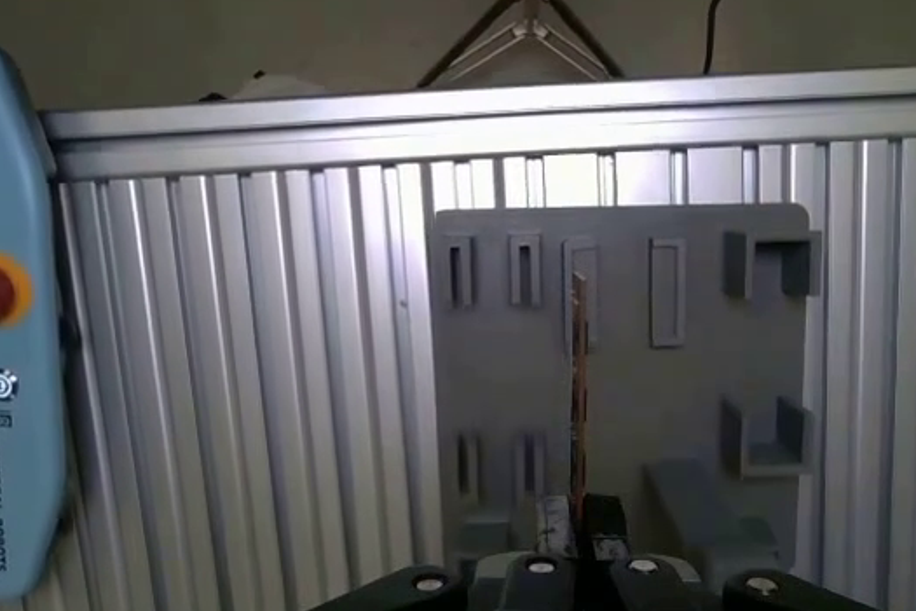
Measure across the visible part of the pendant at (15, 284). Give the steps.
Actual span ≈ 27.8 cm
Endpoints: (15, 68), (15, 597)
Span in the image = 597 - 68 = 529 px
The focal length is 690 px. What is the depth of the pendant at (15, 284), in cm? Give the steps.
Depth = focal length * actual span / span in the image = 690 * 27.8 / 529 = 36.3 cm
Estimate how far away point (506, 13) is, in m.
0.846
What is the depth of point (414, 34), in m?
1.115
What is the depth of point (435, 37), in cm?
111.5
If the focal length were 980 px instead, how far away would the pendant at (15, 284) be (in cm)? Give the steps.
Depth = focal length * actual span / span in the image = 980 * 27.8 / 529 = 51.5 cm
